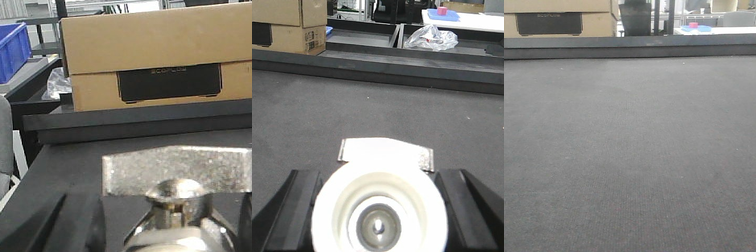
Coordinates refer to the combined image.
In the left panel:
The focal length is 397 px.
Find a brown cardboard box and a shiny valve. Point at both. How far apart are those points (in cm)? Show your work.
Brown cardboard box: pixel (166, 53), depth ≈ 89.1 cm
Shiny valve: pixel (180, 173), depth ≈ 10.5 cm
Offset across the image ≈ 13.0 cm
Depth offset = 89.1 − 10.5 = 78.6 cm
Straight-line distance = √(offset across the image² + depth offset²) = √(13.0² + 78.6²) = 79.7 cm
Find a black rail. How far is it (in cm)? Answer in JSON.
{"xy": [239, 108], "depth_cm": 91.1}
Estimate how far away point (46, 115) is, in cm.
90.9
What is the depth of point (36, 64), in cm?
174.5
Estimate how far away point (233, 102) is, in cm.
90.6
